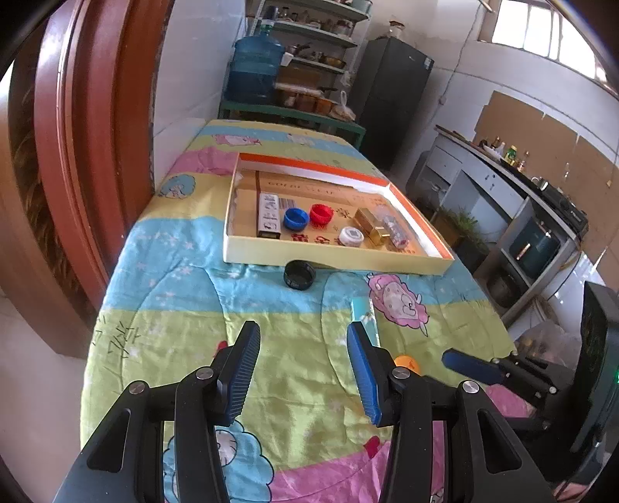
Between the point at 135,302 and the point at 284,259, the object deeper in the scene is the point at 284,259.
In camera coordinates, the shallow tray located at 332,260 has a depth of twenty-four centimetres.
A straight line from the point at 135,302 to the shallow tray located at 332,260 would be nineteen centimetres long.
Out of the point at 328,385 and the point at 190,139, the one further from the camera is the point at 190,139.
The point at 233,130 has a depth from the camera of fifty-six centimetres.
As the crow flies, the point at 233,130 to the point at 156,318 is fifty-nine centimetres.
